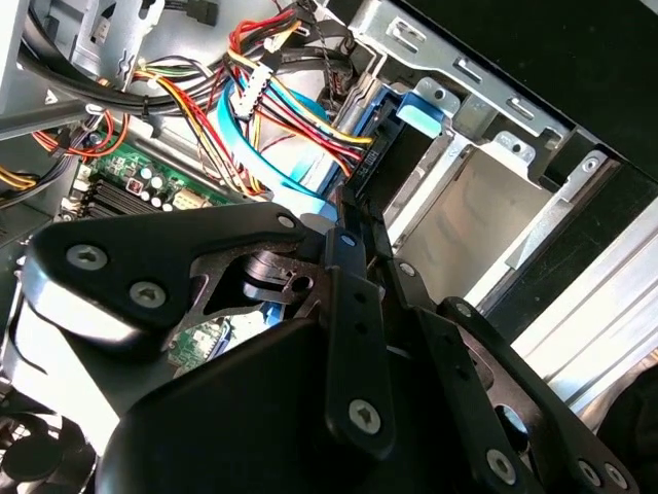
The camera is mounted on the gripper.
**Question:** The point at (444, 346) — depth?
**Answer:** Approximately 92 millimetres

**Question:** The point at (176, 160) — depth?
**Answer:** Approximately 306 millimetres

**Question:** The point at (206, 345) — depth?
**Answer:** Approximately 369 millimetres

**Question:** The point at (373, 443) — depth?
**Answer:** Approximately 61 millimetres

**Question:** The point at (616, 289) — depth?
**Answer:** Approximately 355 millimetres

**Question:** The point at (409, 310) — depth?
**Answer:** Approximately 105 millimetres

